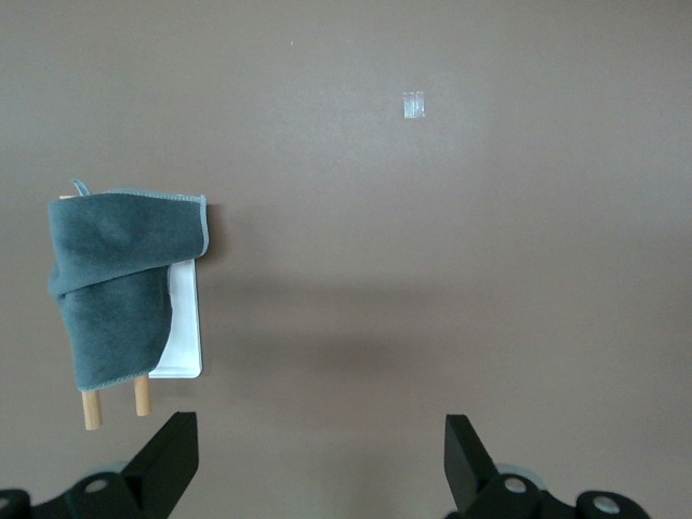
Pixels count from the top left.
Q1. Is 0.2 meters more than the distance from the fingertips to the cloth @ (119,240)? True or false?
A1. False.

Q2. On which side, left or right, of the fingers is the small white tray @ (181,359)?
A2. Left.

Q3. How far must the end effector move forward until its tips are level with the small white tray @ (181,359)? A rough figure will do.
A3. Approximately 38 centimeters.

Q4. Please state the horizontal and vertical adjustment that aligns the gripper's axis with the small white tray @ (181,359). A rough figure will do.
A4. Left by 21 centimeters, down by 10 centimeters.

